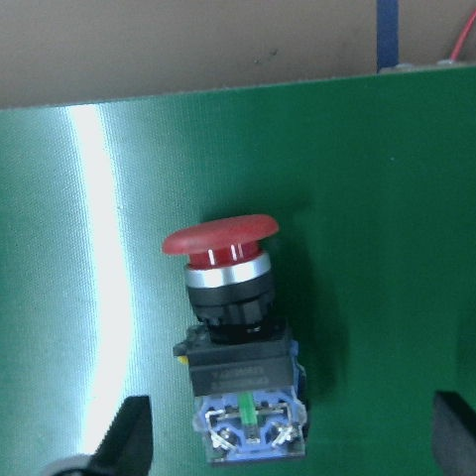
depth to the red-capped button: 150 mm
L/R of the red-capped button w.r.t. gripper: Left
